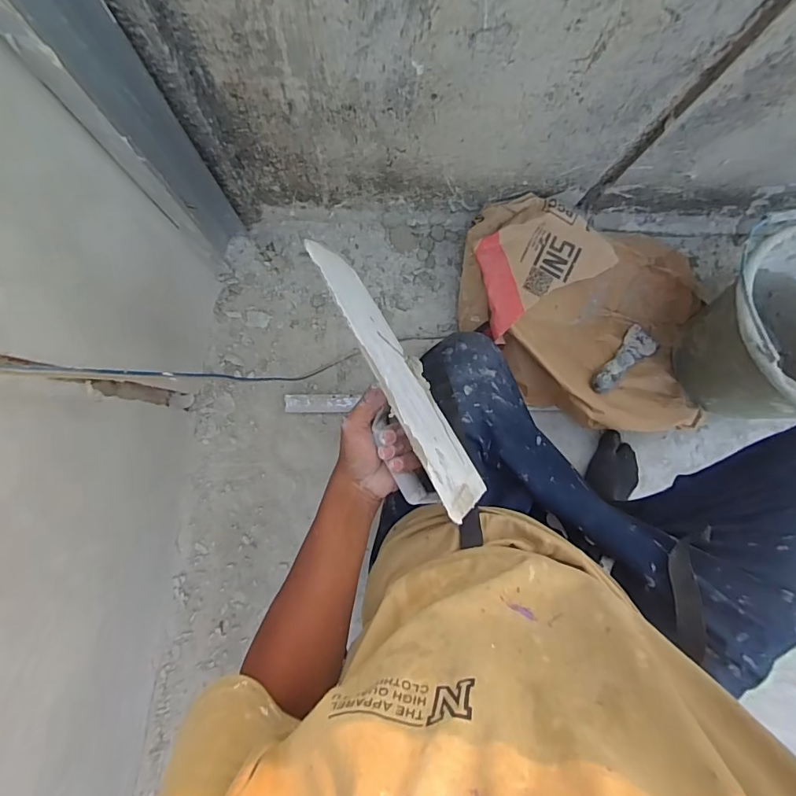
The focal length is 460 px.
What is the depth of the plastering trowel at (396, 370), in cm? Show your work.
Opposite edges: (309, 239), (461, 524)
True span ≈ 32.6 cm
Apparent span = √((461 − 309)² + (524 − 239)²) = 323 px
Distance = focal length × true span / apparent span = 460 × 32.6 / 323 = 46.4 cm
